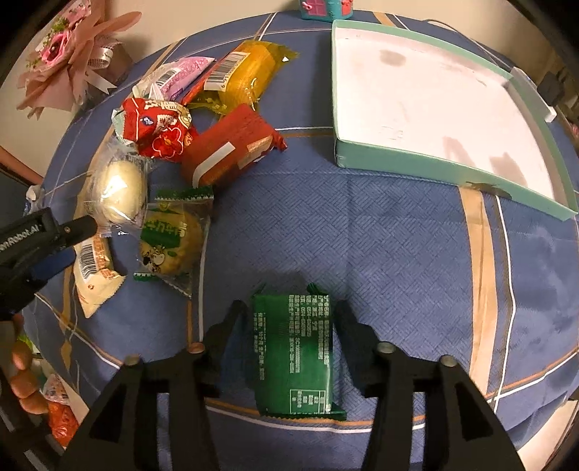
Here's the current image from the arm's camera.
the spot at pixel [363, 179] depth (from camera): 0.139m
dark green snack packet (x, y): [295, 353]
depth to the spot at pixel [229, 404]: 0.119m
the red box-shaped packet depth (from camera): 0.136m
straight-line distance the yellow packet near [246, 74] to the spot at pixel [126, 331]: 0.240m
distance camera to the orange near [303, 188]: no orange visible
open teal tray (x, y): [427, 165]
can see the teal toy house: NO
